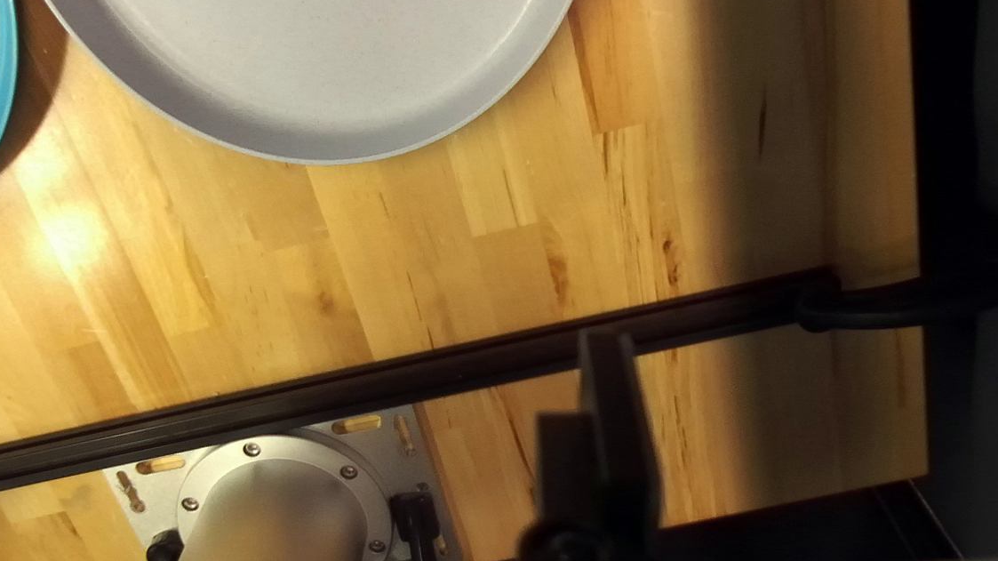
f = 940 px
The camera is 462 mm above the table.
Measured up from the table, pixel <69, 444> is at 0 mm.
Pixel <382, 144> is 17 mm above the table.
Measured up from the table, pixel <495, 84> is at 17 mm.
